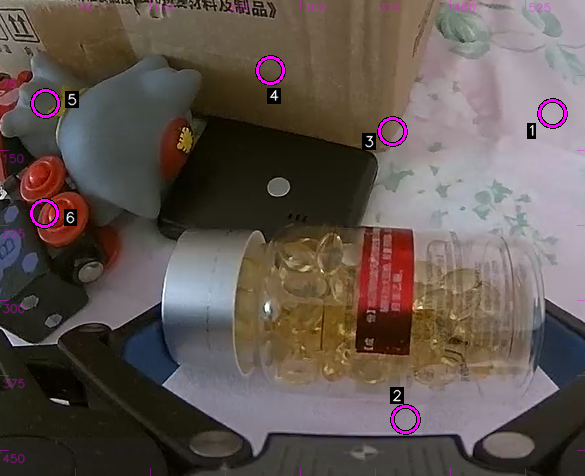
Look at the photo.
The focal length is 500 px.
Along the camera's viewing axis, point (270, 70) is 15.0 centimetres out.
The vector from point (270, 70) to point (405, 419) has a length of 11.3 centimetres.
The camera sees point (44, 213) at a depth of 14.7 centimetres.
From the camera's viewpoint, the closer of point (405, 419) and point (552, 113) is point (405, 419).
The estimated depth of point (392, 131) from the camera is 16.3 centimetres.
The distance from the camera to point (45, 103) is 15.6 centimetres.
